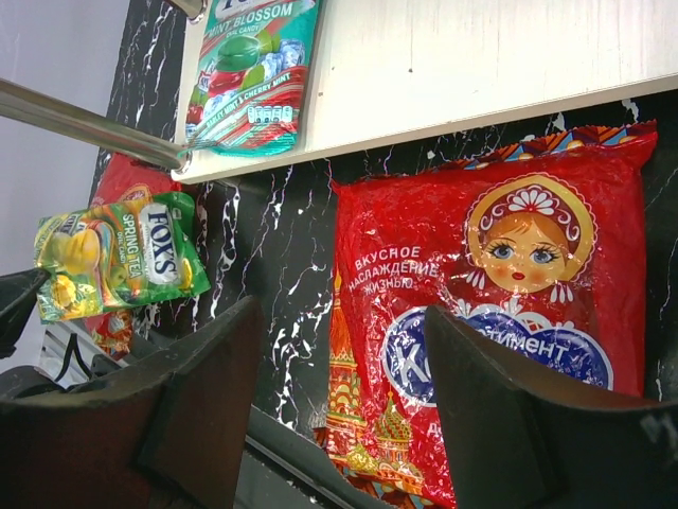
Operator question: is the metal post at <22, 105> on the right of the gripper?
no
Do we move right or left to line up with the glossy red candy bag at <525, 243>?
right
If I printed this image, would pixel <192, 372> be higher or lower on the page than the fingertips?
lower
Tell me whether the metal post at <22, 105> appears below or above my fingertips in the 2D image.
above
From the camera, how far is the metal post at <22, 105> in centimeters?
29.4
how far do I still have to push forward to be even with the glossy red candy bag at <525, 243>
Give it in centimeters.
7.5
